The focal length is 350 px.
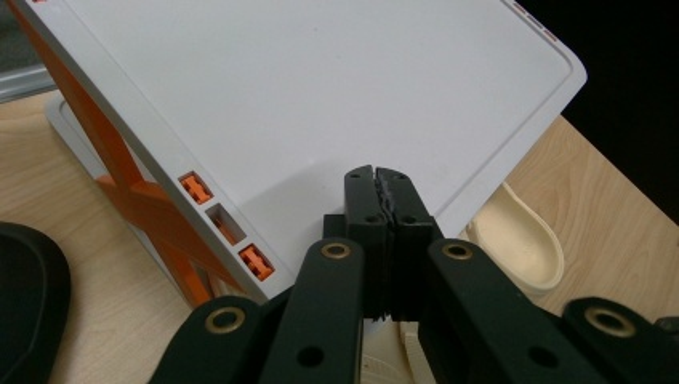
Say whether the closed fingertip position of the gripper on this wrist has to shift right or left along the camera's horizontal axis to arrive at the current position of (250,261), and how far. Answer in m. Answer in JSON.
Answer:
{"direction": "left", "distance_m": 0.034}

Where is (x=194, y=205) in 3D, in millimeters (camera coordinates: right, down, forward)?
(-39, 4, 94)

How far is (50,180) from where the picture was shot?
24.4cm

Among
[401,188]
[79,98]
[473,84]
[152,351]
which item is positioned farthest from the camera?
[152,351]

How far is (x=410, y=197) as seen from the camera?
89 millimetres

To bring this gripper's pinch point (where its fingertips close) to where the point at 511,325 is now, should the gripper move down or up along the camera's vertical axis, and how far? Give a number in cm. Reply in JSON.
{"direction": "down", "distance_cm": 1.8}

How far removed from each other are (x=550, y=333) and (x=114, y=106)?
117mm

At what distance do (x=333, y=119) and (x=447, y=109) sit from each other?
0.056 meters

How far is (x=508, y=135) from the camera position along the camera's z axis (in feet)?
0.522

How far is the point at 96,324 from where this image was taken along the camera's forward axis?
0.213 m

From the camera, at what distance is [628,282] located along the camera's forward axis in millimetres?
392

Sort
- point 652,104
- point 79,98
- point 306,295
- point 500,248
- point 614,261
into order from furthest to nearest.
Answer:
point 652,104
point 614,261
point 500,248
point 79,98
point 306,295

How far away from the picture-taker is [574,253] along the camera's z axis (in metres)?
0.385

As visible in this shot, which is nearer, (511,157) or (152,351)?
(511,157)

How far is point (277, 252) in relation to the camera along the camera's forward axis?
0.320 ft

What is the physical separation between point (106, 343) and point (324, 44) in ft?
0.707

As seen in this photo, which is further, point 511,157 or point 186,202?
point 511,157

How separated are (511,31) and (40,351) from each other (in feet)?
1.054

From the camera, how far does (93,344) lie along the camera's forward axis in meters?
0.208

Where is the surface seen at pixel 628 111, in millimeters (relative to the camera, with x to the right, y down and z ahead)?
(435, -122, 519)

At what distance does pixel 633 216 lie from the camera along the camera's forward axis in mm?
457

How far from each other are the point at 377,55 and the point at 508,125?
7.0 cm

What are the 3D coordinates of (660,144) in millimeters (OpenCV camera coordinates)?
(466, -69, 501)

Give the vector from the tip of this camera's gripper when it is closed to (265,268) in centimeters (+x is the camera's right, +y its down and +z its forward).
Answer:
(-3.0, 1.8, -1.9)

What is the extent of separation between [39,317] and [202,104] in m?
0.168

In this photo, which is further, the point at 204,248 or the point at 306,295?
the point at 204,248

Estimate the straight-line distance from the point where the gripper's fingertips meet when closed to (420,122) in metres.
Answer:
0.051
